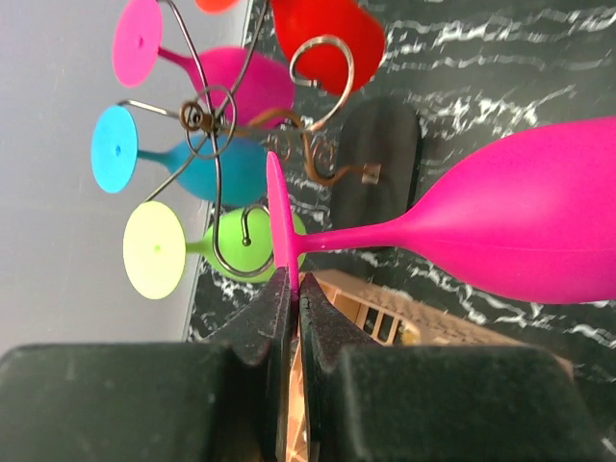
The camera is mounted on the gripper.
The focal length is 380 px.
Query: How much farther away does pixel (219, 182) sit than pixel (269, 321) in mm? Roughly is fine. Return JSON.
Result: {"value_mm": 190}
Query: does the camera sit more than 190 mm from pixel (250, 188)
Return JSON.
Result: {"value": true}
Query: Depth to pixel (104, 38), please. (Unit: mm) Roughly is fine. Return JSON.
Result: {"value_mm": 566}
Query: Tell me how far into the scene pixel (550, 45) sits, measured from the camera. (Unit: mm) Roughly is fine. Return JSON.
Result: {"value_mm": 430}
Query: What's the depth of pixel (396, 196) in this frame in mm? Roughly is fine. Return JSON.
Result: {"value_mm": 517}
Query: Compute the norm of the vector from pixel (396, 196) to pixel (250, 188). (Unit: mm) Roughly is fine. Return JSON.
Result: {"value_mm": 209}
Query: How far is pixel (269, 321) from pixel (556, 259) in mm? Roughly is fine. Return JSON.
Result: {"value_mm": 109}
